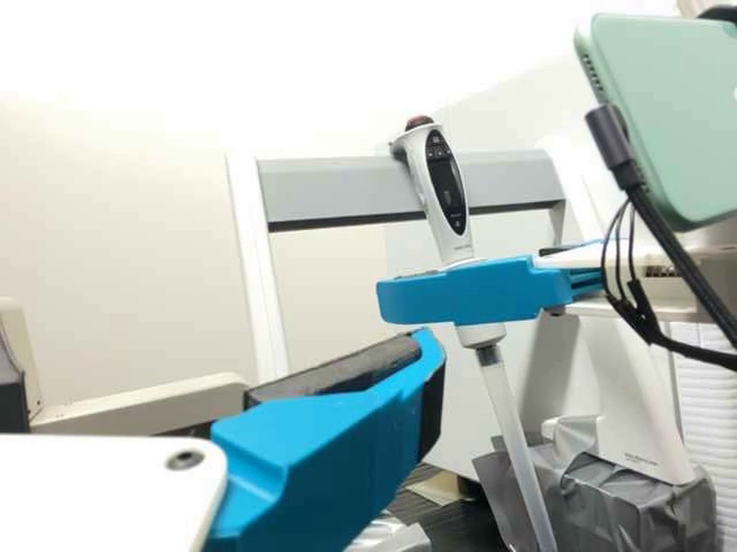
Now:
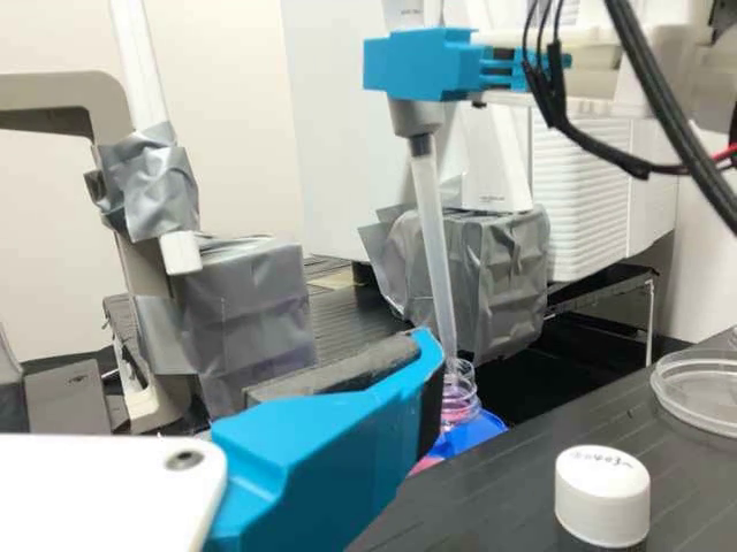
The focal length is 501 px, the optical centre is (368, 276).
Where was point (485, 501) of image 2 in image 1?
out of view
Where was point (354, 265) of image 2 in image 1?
[459, 477]
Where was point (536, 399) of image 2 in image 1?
out of view
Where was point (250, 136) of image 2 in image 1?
[342, 309]
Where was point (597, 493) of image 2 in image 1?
out of view
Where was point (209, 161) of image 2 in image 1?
[302, 336]
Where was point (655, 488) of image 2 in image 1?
out of view
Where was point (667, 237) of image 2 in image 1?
out of view
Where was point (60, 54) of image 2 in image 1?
[179, 252]
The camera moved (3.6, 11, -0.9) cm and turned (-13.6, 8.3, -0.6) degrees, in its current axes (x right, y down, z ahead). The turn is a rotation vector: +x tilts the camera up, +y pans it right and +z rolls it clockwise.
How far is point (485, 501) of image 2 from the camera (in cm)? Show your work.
Same point in image 1: out of view, so can't triangulate
Depth: about 25.3 cm
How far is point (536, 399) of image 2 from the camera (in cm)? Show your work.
Same point in image 1: out of view, so can't triangulate
Depth: about 65.9 cm
